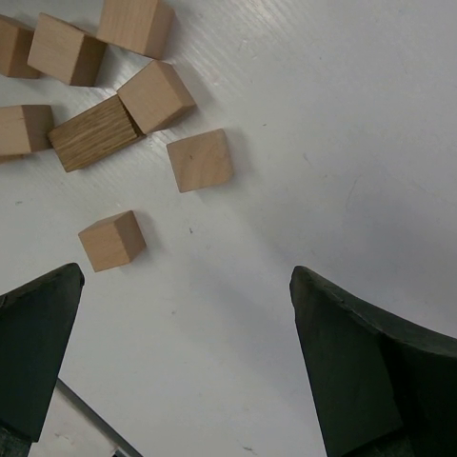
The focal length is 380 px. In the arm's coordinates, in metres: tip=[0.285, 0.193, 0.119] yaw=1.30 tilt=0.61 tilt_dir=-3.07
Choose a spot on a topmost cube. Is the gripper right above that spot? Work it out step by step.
Topmost cube: at (136, 26)
Spot straight below the gripper: (230, 206)
Gap right in the image ≈ -0.047 m
Gap up in the image ≈ 0.105 m
Image right, in the arm's axes = (cos(yaw), sin(yaw)) = (cos(1.30), sin(1.30)) = (0.267, 0.964)
Image up, in the arm's axes = (-sin(yaw), cos(yaw)) = (-0.964, 0.267)
Move = gap right × image right + gap up × image up = -0.047 × (0.267, 0.964) + 0.105 × (-0.964, 0.267) = (-0.114, -0.017) m
Goal = tip + move = (0.285, 0.193) + (-0.114, -0.017) = (0.171, 0.176) m
Length of the move = √((-0.114)² + (-0.017)²) = 0.115 m
Lined up (within 0.02 m)? 0.115 ≥ 0.02, so no
